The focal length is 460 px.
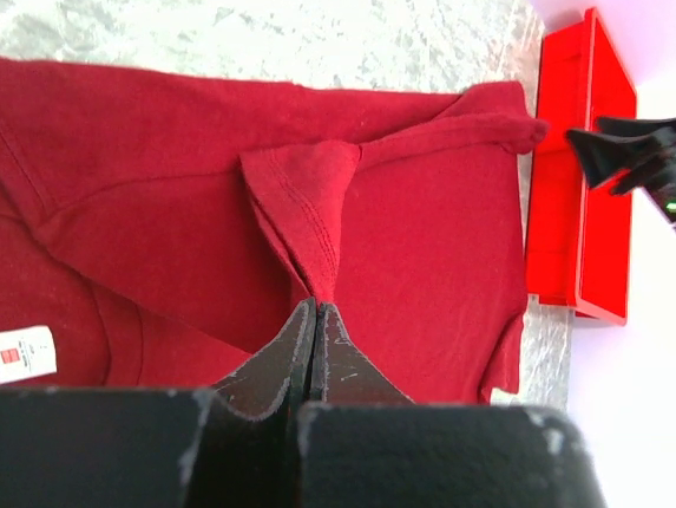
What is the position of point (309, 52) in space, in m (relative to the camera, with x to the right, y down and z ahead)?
(-0.022, -0.159, 0.365)

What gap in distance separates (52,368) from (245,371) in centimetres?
19.3

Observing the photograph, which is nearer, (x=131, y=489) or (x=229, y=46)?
(x=131, y=489)

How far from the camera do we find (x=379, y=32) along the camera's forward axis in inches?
16.84

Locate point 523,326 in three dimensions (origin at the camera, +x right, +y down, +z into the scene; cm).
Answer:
(26.1, 10.2, 64.6)

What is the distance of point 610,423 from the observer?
78.6 cm

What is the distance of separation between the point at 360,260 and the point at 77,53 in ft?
0.824

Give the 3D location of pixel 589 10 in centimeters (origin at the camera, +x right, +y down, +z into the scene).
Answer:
(36.1, -35.0, 65.8)

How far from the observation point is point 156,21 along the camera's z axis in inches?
10.82

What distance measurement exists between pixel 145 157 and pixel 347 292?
0.637ft

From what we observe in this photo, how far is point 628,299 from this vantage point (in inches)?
31.53

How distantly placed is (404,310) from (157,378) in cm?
24.9

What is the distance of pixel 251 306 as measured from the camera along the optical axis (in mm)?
308

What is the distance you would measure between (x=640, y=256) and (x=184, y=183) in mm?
814

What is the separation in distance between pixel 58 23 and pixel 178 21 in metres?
0.071

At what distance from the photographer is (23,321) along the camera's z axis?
22.2 centimetres

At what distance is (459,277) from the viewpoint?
1.716 feet

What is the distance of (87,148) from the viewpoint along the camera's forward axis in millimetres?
241

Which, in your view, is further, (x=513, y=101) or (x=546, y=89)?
(x=546, y=89)

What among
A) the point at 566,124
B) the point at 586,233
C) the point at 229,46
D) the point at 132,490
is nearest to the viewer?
the point at 132,490

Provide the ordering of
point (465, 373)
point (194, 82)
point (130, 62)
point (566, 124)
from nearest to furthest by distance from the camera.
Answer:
point (130, 62) < point (194, 82) < point (465, 373) < point (566, 124)

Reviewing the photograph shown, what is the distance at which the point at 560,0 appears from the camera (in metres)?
0.675
